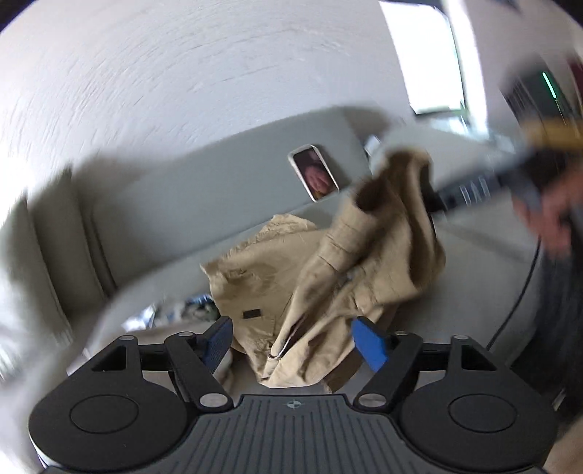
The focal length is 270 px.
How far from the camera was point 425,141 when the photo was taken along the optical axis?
2.024 feet

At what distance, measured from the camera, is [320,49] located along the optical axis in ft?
2.326

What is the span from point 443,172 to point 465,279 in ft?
0.978

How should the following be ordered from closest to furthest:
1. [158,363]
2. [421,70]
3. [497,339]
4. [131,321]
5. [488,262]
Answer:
[158,363]
[497,339]
[488,262]
[131,321]
[421,70]

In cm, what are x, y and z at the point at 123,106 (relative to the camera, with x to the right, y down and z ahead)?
(-55.2, -47.1, 63.9)

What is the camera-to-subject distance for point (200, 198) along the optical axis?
0.720m

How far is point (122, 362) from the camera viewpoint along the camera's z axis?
77 mm

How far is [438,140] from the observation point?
593mm

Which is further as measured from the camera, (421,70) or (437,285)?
(421,70)

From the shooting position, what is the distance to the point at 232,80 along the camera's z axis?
703 millimetres

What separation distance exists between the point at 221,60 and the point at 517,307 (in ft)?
3.080

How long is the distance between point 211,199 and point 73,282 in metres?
0.498

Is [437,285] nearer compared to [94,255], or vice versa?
[437,285]

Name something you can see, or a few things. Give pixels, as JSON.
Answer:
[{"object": "trousers", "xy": [328, 277]}]

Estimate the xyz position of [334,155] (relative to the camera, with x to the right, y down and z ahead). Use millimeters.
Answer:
(110, -283, 739)

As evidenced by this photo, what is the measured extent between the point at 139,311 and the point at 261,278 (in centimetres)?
30.2

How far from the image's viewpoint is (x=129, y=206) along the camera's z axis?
2.287ft

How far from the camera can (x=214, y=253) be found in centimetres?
62.3
